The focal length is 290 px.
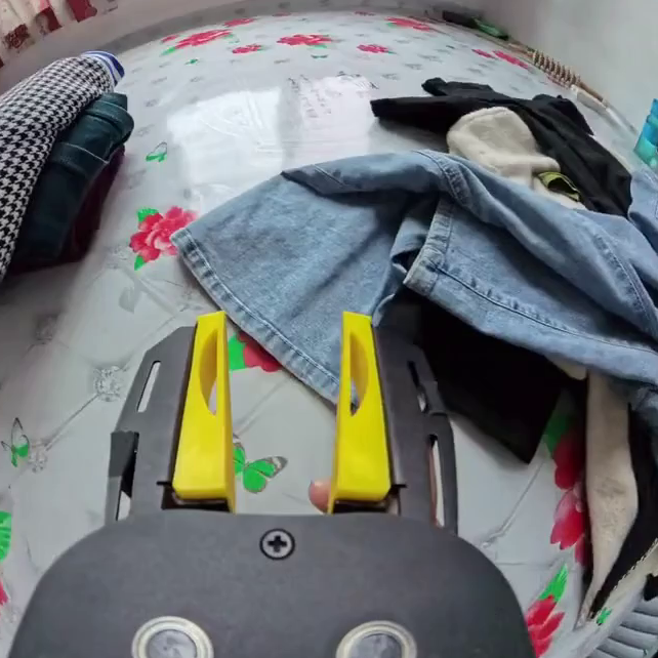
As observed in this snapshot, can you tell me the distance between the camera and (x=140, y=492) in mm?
51

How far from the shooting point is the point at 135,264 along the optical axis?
24.5 centimetres

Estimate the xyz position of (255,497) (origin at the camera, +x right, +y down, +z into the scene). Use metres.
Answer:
(-0.047, 0.120, 0.181)

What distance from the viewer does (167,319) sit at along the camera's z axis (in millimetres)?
225

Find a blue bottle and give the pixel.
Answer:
(650,127)

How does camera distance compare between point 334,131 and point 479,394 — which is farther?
point 334,131

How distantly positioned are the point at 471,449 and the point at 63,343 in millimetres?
384

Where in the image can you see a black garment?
[532,117]

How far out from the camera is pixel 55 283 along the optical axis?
0.230 m

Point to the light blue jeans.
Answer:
(491, 260)

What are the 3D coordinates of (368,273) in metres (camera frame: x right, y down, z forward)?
(0.034, -0.046, 0.241)

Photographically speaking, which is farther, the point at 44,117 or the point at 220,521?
the point at 44,117

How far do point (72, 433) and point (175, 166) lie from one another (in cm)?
33.7

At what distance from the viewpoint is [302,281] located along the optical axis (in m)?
0.234

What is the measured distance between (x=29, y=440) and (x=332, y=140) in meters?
0.494

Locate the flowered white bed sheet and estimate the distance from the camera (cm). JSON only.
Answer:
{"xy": [81, 353], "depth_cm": 20.5}

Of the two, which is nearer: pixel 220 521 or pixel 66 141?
pixel 220 521

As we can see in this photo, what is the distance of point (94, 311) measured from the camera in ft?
0.728

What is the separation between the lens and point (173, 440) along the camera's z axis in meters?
0.064

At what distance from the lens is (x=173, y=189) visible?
0.943 ft

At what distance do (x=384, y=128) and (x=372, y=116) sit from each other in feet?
0.124
